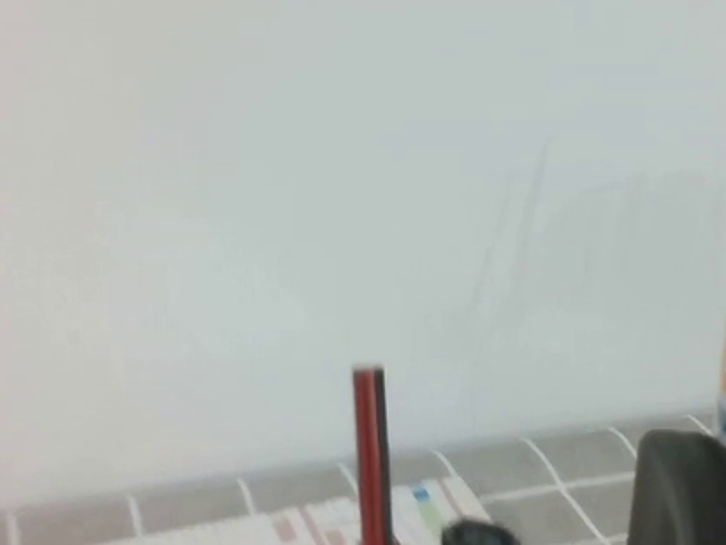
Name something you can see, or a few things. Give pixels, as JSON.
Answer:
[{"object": "thin red stick", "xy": [373, 540]}]

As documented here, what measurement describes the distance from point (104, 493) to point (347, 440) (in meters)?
0.112

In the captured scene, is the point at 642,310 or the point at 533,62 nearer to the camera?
the point at 533,62

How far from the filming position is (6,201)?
395 millimetres

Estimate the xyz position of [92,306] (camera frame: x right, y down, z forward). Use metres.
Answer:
(-0.107, 0.014, 0.423)

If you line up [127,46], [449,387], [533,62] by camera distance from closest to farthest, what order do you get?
[127,46] < [533,62] < [449,387]

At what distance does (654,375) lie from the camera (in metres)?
0.534

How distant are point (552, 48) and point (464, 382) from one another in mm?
160

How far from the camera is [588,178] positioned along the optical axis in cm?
47.1

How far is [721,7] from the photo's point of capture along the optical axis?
17.84 inches

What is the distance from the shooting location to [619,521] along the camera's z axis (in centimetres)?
48.3

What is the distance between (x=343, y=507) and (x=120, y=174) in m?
0.177

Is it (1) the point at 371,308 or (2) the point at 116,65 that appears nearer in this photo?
(2) the point at 116,65

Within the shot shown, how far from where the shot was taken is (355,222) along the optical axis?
0.443m

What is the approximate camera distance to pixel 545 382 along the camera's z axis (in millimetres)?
516

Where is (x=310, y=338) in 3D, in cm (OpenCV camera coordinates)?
(-2.3, 2.9, 46.2)

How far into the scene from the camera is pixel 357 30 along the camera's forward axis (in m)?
0.409

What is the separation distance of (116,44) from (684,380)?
327 mm
